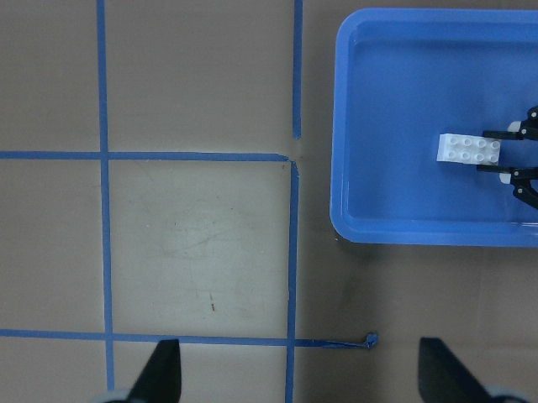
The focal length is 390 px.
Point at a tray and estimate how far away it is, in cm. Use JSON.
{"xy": [423, 75], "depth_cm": 46.4}
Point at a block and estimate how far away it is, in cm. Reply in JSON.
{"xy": [462, 149], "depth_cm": 45.3}
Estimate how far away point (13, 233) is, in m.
0.507
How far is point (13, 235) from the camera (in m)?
0.508
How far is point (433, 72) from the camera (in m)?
0.464
